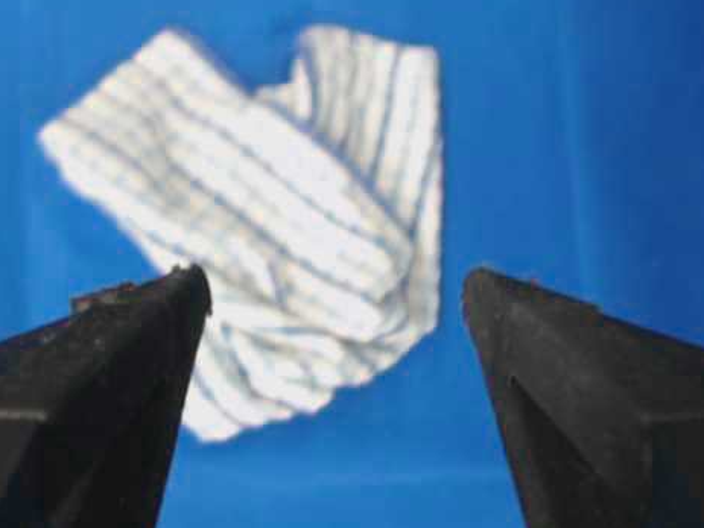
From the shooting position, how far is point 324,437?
1.502 ft

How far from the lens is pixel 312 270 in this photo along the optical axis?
0.44 metres

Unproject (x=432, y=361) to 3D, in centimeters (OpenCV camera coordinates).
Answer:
(3.8, 4.6, 47.3)

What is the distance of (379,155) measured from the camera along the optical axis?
481 millimetres

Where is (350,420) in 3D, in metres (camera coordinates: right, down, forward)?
(-0.001, 0.073, 0.462)

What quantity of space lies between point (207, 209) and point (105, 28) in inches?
4.03

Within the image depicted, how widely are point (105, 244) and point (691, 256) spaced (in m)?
0.29

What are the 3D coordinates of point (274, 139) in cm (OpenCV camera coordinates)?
(-3.5, -5.7, 45.0)

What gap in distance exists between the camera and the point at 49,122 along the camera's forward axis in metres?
0.45

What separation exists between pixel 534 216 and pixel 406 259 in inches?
3.02

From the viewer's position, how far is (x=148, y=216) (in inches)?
17.20

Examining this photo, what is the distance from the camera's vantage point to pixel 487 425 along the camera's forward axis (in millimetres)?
472

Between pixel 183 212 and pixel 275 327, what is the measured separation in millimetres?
68

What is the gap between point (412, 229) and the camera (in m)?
0.47

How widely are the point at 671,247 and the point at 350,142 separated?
17.0 cm

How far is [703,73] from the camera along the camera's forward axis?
506mm

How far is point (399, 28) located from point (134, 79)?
133mm

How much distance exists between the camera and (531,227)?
489mm
